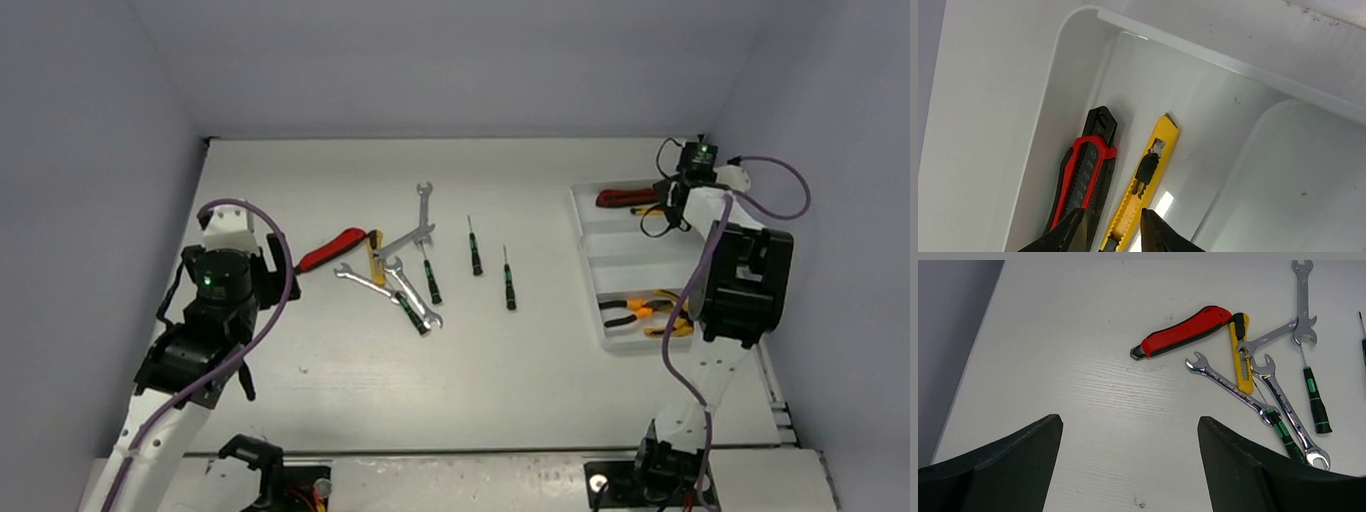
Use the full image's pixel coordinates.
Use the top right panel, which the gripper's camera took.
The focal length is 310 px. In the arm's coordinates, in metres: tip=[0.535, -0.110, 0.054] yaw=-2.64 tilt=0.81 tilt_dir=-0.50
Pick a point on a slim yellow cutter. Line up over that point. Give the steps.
Slim yellow cutter: pixel (1141, 182)
Going straight down, the gripper lands at: (1144, 197)
Error right in the image ≈ -0.002 m
Error up in the image ≈ 0.009 m
Image right, in the arm's axes = (cos(yaw), sin(yaw)) = (cos(-2.64), sin(-2.64)) = (-0.877, -0.481)
Image up, in the arm's axes = (-sin(yaw), cos(yaw)) = (0.481, -0.877)
Move = error right × image right + error up × image up = -0.002 × (-0.877, -0.481) + 0.009 × (0.481, -0.877) = (0.006, -0.007) m
New position = tip + move = (0.535, -0.110) + (0.006, -0.007) = (0.541, -0.117) m
Distance to move = √(0.006² + (-0.007)²) = 0.009 m
Lined up before moving (within 0.02 m)? 0.009 < 0.02, so yes
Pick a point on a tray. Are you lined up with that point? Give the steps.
Tray: pixel (1178, 87)
Going straight down, the gripper lands at: (1144, 197)
Error right in the image ≈ 0.017 m
Error up in the image ≈ 0.062 m
Image right, in the arm's axes = (cos(yaw), sin(yaw)) = (cos(-2.64), sin(-2.64)) = (-0.877, -0.481)
Image up, in the arm's axes = (-sin(yaw), cos(yaw)) = (0.481, -0.877)
Move = error right × image right + error up × image up = 0.017 × (-0.877, -0.481) + 0.062 × (0.481, -0.877) = (0.015, -0.063) m
New position = tip + move = (0.535, -0.110) + (0.015, -0.063) = (0.550, -0.173) m
Distance to move = √(0.015² + (-0.063)²) = 0.065 m
Lined up (within 0.02 m)? 0.065 ≥ 0.02, so no
